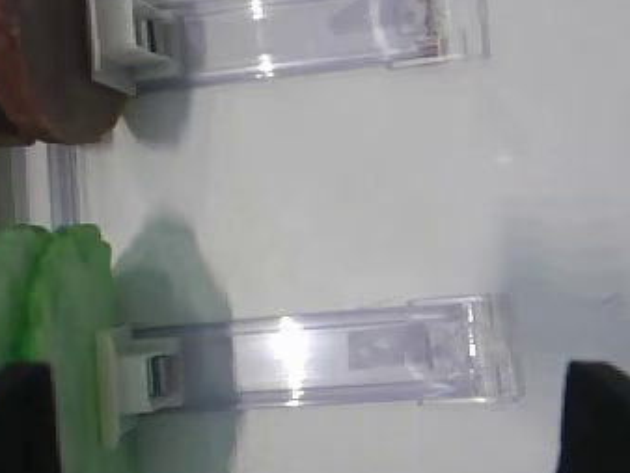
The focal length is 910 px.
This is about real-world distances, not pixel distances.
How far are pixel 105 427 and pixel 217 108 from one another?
5.11 inches

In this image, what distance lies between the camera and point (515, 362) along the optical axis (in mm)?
329

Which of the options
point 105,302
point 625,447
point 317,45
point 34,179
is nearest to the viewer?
point 625,447

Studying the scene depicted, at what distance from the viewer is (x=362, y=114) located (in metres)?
0.344

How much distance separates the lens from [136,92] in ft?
1.192

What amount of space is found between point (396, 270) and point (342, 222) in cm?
2.8

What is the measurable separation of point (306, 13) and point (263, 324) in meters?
0.121

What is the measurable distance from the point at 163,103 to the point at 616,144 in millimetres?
172

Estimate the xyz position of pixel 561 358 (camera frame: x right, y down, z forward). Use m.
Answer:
(0.088, 0.044, 0.326)

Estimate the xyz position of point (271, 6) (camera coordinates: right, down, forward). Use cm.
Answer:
(-1.7, -8.9, 35.2)

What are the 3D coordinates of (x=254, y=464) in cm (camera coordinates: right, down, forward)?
(-2.3, 8.8, 35.0)

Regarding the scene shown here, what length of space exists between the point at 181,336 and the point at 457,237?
4.48 inches

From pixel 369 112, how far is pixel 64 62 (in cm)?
11.2

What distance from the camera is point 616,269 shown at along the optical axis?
0.323m

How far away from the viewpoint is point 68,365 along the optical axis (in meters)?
0.283

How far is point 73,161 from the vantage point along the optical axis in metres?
0.370

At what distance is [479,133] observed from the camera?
334 mm

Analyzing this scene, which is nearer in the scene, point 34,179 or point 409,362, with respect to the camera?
point 409,362

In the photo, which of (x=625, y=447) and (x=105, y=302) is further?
(x=105, y=302)

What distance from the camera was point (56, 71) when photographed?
0.974 ft

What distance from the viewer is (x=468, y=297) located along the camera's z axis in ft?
1.093

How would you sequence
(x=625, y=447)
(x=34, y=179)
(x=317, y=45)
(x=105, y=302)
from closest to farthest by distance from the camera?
(x=625, y=447), (x=105, y=302), (x=317, y=45), (x=34, y=179)

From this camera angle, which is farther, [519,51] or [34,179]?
[34,179]
